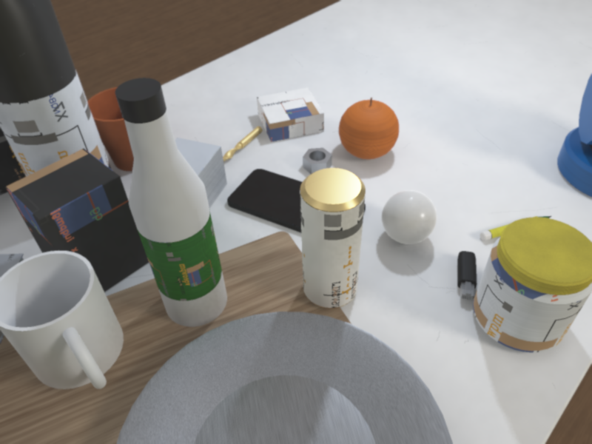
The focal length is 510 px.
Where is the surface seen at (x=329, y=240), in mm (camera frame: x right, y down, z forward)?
(28, 15, 414)

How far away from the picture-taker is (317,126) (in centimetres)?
68.6

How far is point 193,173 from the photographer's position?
38.9 cm

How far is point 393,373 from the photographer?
0.414 meters

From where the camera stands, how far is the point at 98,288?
0.411 meters

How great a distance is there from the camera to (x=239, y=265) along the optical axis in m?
0.527

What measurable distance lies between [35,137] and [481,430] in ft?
1.593

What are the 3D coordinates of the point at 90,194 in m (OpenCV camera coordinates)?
(-0.178, -0.023, 0.438)

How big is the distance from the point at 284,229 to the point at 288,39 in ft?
1.578

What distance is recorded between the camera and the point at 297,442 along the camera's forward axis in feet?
1.279

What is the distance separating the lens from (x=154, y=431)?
0.389m

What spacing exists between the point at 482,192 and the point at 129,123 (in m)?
0.422

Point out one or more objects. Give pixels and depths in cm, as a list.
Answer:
- ball (409, 217): 50.2 cm
- can (331, 235): 41.0 cm
- jar (534, 284): 38.7 cm
- nut (317, 160): 64.8 cm

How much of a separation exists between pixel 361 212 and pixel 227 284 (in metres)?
0.172

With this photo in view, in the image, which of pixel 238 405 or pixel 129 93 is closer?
pixel 129 93

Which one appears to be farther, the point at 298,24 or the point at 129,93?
the point at 298,24

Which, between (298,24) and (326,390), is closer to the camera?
(326,390)

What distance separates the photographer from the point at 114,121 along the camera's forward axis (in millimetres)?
580
